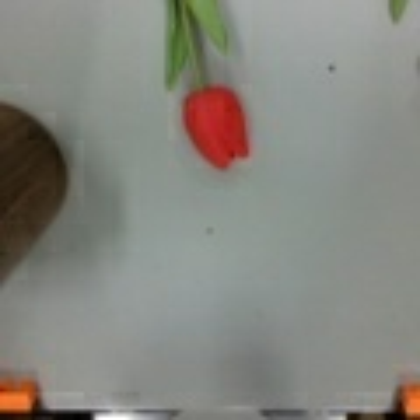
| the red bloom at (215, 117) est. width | 1.2 inches |
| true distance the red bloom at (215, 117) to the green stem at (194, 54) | 1.4 inches |
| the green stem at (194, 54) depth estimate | 11.2 inches |
